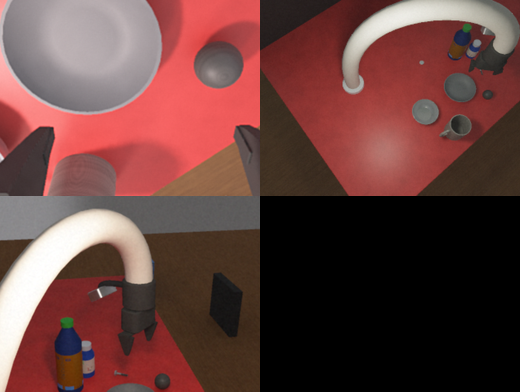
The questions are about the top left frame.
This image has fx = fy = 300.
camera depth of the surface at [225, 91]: 11 inches
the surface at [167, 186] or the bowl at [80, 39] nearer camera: the bowl at [80, 39]
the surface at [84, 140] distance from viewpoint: 13 inches
